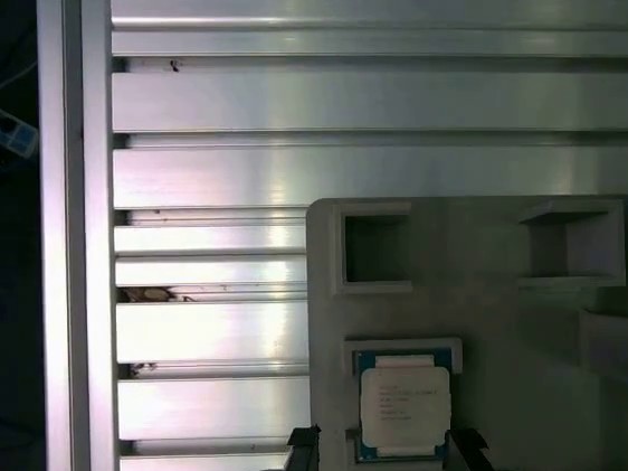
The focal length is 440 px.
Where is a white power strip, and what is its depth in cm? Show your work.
Position in the image: (18, 137)
Endpoints: (9, 150), (23, 122)
Size in pixels = √((23 - 9)² + (150 - 122)²) = 31 px
True size ≈ 7.3 cm
Distance from the camera = focal length × true size / size in pixels = 440 × 7.3 / 31 = 103.6 cm
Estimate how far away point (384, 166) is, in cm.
23.2
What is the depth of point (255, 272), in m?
0.231
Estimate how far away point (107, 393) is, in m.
0.228
